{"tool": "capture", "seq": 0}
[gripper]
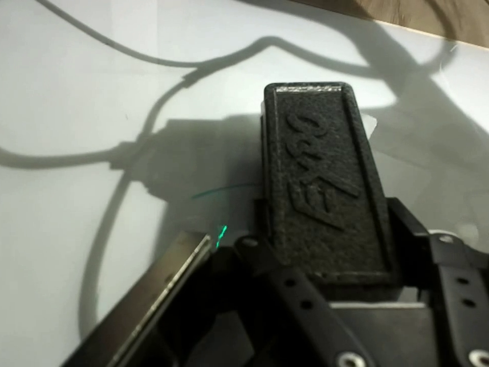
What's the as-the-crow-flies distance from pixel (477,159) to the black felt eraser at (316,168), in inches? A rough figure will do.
My estimate is 7 inches.
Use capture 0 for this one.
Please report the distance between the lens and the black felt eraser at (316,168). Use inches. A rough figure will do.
I'd estimate 6 inches.
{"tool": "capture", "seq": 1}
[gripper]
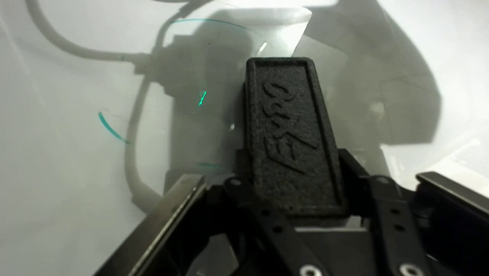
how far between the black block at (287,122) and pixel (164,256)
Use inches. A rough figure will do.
~4 inches
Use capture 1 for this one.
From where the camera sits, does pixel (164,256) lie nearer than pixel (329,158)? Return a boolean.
true
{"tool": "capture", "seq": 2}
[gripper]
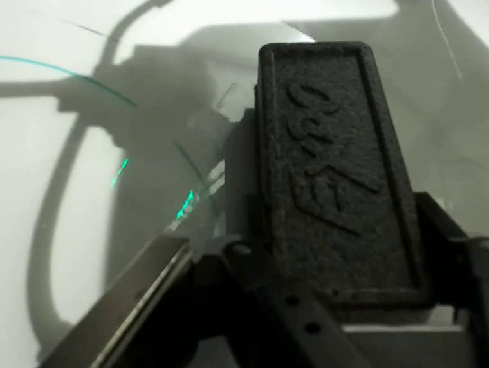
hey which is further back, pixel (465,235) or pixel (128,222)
Pixel (128,222).
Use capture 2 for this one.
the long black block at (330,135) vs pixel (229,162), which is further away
My answer is pixel (229,162).
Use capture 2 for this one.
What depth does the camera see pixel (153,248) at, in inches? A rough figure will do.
About 5 inches from the camera.
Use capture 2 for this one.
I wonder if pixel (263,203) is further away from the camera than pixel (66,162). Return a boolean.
false
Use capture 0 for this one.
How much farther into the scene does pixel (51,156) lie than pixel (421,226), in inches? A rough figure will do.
Estimated 3 inches.
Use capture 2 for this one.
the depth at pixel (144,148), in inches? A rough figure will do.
Close to 8 inches.
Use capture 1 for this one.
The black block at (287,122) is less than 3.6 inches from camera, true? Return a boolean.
false
